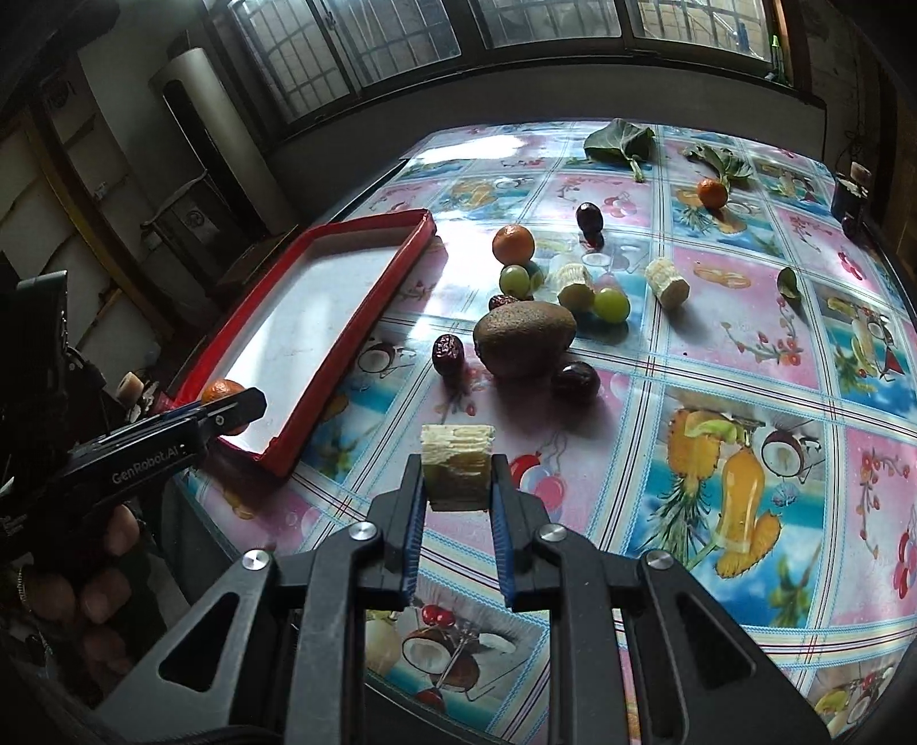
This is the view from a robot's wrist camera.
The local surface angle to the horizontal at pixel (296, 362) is 2 deg.
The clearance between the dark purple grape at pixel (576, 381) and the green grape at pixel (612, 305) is 49 millimeters.
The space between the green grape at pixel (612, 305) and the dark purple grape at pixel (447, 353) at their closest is 91 millimeters.
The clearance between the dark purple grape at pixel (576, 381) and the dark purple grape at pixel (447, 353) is 60 millimeters.
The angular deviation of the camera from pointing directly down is 41 deg.
